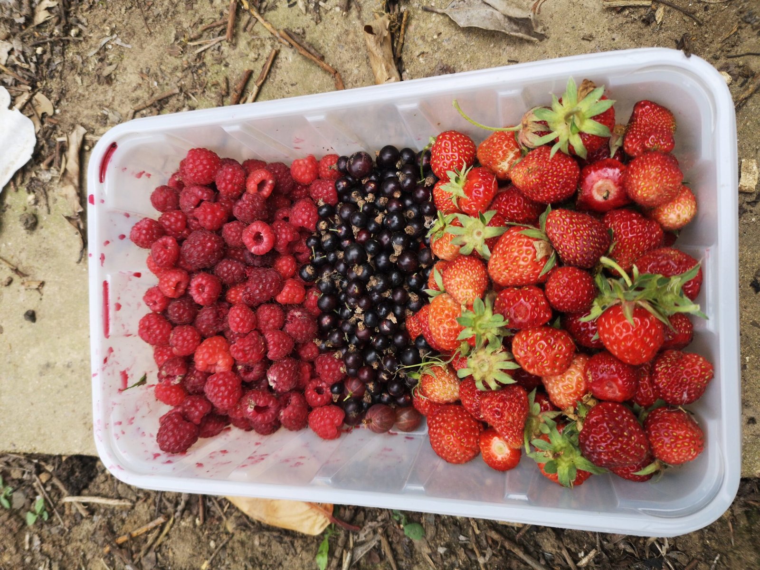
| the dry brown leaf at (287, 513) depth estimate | 0.302m |
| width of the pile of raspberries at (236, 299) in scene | 0.085m |
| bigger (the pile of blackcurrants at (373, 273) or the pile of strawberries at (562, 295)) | The pile of strawberries |
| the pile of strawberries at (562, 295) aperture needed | 0.102m |
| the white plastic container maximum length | 0.287m |
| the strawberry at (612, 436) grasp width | 0.026m |
